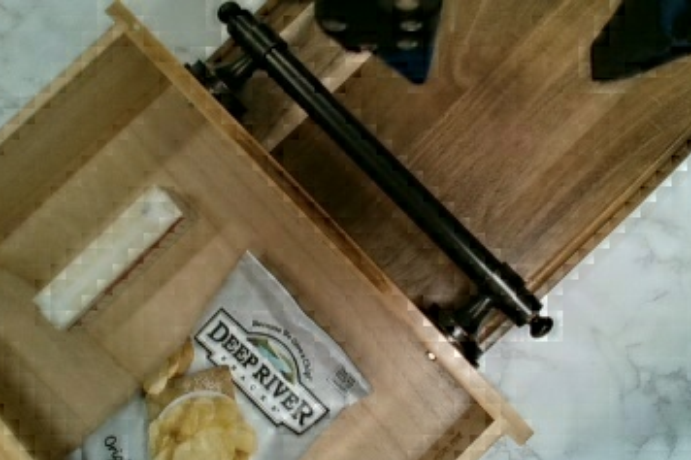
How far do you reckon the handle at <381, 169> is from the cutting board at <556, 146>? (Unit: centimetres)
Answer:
Approximately 14.8cm.
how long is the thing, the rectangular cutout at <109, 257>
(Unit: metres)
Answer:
Approximately 0.115m.
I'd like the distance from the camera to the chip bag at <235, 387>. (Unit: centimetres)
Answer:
Approximately 39.3cm.
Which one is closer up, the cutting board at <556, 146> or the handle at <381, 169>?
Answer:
The handle.
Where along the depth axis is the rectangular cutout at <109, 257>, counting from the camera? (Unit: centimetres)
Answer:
Approximately 40.7cm.
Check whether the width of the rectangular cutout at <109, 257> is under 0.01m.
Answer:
No.
